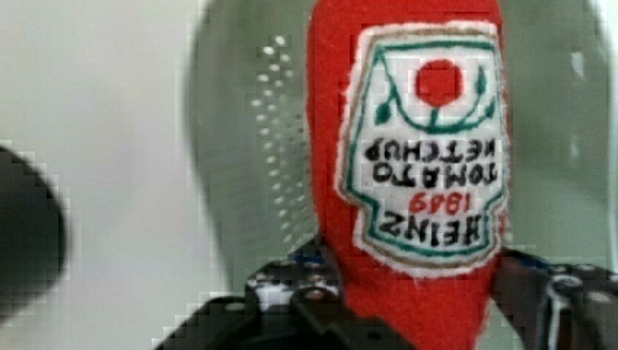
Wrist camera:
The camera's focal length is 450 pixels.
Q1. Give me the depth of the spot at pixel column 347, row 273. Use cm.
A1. Roughly 14.7 centimetres

